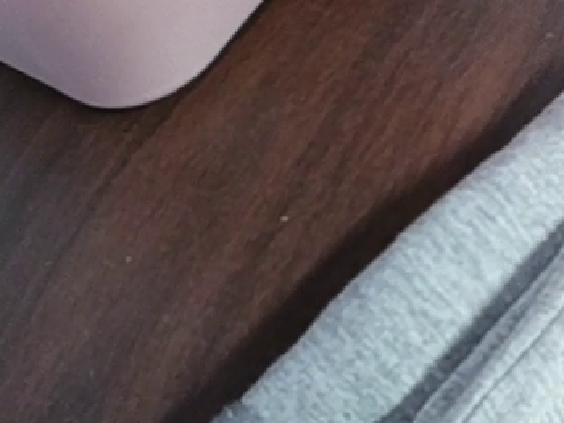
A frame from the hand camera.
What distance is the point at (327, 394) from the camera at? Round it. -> 4 inches
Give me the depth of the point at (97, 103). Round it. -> 5 inches
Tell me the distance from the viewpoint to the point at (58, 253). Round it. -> 5 inches
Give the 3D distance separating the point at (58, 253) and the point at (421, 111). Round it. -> 4 inches
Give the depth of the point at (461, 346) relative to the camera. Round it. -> 4 inches
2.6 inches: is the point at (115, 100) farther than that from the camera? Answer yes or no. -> Yes
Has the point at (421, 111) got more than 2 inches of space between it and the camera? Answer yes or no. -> Yes
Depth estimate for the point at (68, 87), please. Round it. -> 5 inches
